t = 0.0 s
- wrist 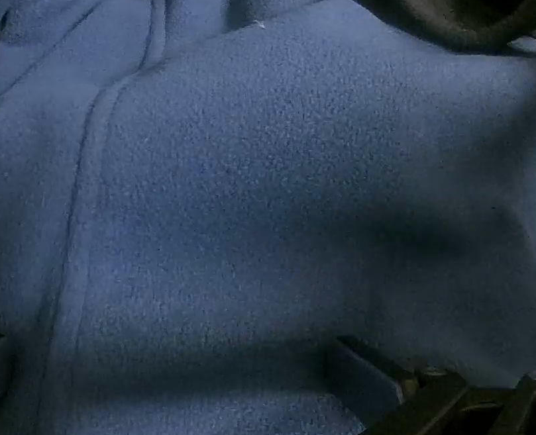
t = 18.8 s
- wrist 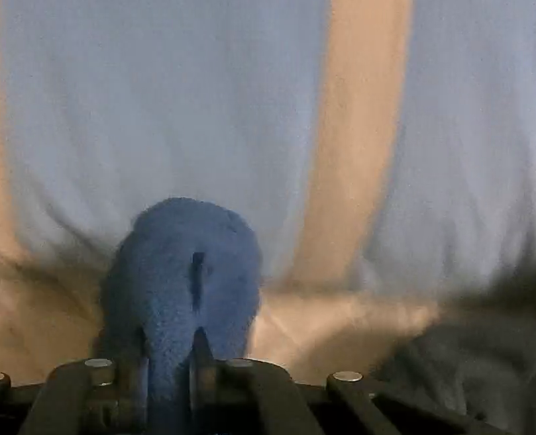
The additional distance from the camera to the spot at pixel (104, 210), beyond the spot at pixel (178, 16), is 43 millimetres.
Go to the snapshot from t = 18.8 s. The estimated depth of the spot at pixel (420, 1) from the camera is 236 millimetres.
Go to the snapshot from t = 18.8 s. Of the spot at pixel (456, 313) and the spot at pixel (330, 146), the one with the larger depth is the spot at pixel (456, 313).
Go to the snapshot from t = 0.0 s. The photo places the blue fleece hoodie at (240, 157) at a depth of 146 millimetres.
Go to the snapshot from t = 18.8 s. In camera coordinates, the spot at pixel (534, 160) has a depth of 276 millimetres.
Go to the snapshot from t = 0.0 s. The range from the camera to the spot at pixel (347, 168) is 153 millimetres.
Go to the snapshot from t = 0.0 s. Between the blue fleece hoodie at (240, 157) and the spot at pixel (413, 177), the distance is 58 millimetres.
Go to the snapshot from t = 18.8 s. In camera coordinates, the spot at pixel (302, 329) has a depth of 307 millimetres.
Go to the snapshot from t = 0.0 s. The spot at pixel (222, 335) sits 130 millimetres from the camera.
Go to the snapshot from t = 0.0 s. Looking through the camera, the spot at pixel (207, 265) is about 137 millimetres away.
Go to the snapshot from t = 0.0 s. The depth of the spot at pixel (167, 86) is 150 millimetres.
